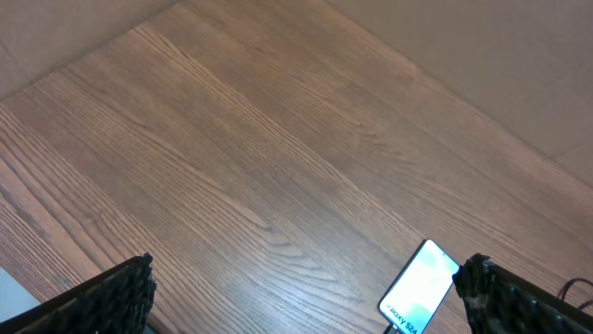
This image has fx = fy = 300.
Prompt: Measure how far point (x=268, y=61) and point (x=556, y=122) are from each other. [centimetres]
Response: 62.4 cm

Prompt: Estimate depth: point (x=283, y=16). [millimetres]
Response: 694 mm

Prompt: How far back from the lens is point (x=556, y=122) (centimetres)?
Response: 63.3 cm

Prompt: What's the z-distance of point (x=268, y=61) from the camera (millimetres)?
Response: 627 mm

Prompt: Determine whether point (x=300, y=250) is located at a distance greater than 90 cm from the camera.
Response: No

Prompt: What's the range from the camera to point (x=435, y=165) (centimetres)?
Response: 60.7 cm

